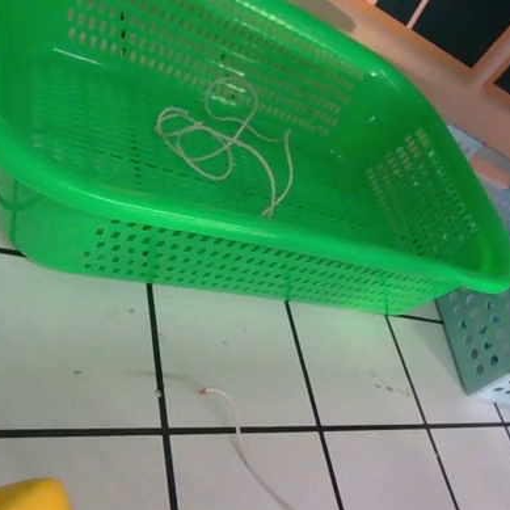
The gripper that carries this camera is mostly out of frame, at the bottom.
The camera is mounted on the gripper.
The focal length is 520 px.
Query: Forward gap along the gripper's axis between gripper tips and the green basket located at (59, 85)?
1. 101.3 cm 2. 182.1 cm 3. 31.4 cm 4. 56.4 cm
Result: 3
Query: Before grasping the green basket, what lateral and vertical alignment move is needed?
1. left by 17.9 cm, up by 5.8 cm 2. right by 17.9 cm, down by 5.8 cm 3. left by 17.9 cm, down by 5.8 cm 4. right by 17.9 cm, up by 5.8 cm
Result: 1
